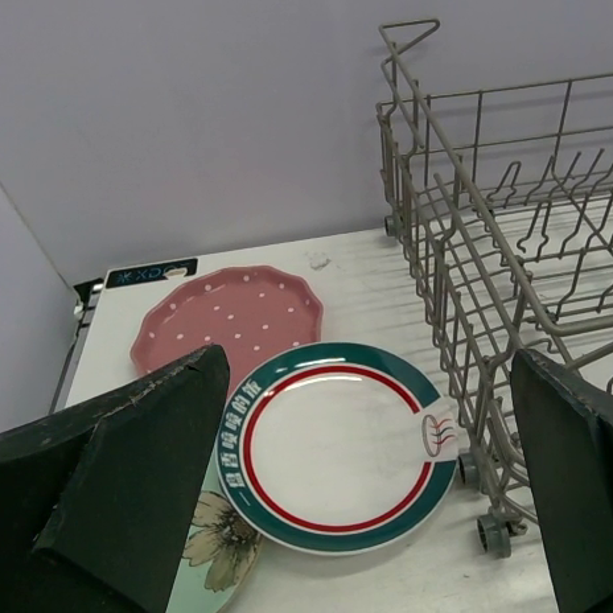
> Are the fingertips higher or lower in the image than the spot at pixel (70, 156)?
Lower
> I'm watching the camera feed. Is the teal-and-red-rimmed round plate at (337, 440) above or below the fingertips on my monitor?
Below
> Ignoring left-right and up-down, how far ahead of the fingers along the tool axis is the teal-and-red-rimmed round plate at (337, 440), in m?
~0.110 m
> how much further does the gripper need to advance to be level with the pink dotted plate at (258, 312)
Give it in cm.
~26.9 cm
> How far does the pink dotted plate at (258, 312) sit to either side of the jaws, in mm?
136 mm to the left
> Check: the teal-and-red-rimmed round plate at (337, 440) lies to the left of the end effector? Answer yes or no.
Yes
